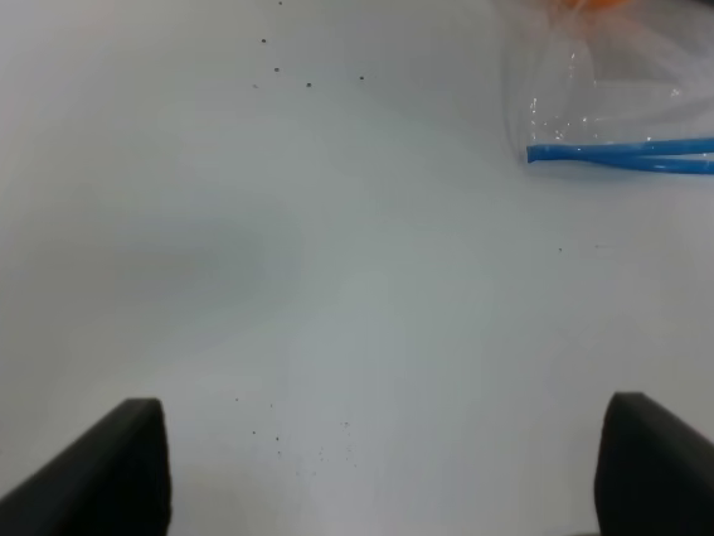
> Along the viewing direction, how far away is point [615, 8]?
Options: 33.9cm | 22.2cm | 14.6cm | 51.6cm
51.6cm
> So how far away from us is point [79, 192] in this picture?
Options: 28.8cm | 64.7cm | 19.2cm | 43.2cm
43.2cm
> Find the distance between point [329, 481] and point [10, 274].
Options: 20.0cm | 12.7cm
20.0cm
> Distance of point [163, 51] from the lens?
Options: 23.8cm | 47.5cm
47.5cm
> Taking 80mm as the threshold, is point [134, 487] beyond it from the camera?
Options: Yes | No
Yes
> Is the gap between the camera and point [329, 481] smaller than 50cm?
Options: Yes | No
Yes
